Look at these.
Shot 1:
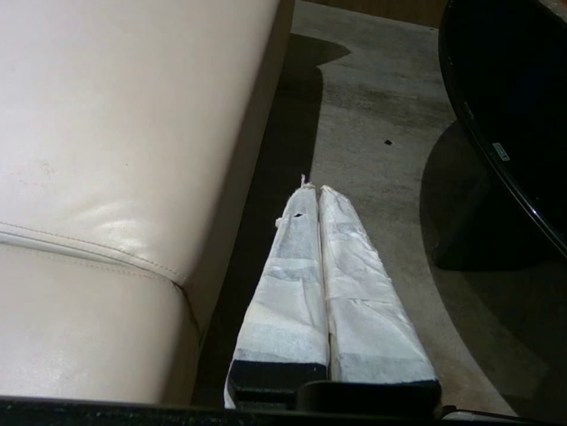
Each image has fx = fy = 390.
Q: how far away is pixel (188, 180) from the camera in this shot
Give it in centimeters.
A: 36.1 centimetres.
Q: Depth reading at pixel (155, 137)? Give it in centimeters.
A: 37.7 centimetres.
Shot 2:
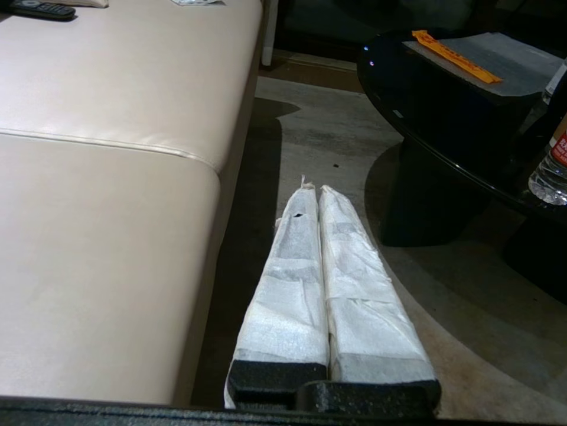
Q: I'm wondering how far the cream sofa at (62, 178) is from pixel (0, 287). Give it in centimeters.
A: 16.2 centimetres.
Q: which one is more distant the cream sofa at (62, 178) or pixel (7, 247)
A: The cream sofa at (62, 178).
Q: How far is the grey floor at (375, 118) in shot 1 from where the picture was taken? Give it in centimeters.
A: 105.1 centimetres.
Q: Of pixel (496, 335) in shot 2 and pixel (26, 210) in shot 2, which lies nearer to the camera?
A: Pixel (26, 210) in shot 2.
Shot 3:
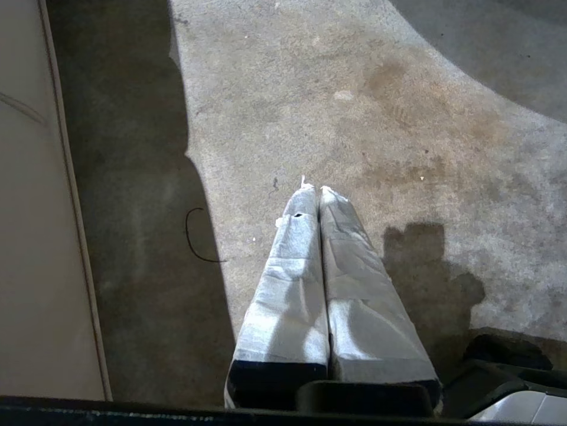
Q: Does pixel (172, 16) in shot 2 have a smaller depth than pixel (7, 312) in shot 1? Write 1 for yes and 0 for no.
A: 0
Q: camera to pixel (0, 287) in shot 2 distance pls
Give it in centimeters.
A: 32.6 centimetres.
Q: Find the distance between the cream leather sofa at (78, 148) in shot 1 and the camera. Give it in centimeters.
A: 36.0 centimetres.
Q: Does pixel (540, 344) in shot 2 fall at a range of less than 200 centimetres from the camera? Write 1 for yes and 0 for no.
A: 1
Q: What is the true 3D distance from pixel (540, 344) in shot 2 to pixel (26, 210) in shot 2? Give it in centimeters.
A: 106.6 centimetres.
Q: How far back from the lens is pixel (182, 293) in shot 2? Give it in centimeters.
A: 36.2 centimetres.
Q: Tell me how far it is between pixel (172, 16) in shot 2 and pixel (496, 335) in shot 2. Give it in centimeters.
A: 104.5 centimetres.
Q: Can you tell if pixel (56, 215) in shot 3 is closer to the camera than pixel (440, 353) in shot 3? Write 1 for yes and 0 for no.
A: 1
